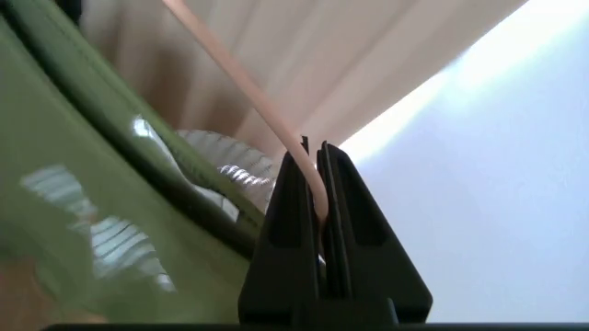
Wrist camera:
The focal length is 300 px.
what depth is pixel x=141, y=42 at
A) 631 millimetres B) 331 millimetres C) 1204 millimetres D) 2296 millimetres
A)
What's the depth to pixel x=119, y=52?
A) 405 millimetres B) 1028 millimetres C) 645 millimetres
C)
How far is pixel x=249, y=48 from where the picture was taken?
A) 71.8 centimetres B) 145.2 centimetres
A)
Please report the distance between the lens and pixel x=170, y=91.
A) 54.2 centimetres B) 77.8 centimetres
B)
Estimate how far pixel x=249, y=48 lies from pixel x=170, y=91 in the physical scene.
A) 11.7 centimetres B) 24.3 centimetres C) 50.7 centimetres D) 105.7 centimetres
B)
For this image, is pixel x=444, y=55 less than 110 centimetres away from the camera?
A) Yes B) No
A)
